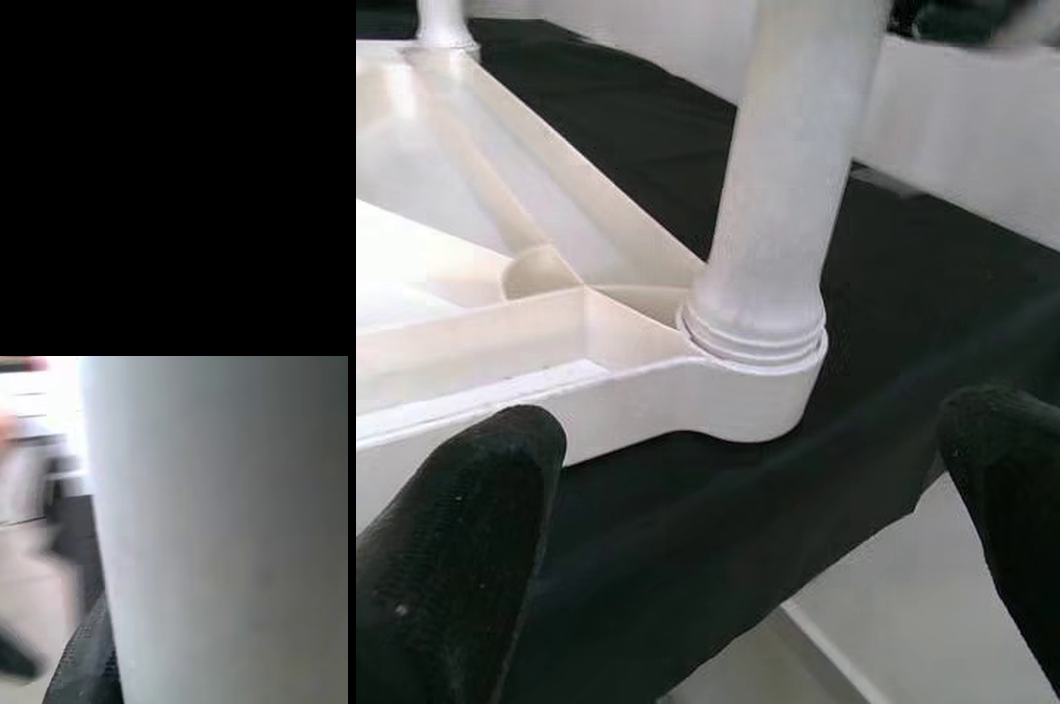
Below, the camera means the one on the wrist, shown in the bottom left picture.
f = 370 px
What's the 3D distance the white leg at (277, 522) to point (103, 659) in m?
I get 0.038 metres.
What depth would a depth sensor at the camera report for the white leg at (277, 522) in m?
It's roughly 0.045 metres from the lens.
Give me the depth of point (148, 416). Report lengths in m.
I'd say 0.048 metres.
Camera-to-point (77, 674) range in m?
I'd say 0.064 metres.
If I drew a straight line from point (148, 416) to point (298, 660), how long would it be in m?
Best guess: 0.039 metres.
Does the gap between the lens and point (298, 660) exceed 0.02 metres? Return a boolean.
true
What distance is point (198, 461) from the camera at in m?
Point (198, 461) sits about 0.046 metres away.
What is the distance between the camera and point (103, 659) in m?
Its depth is about 0.064 metres.
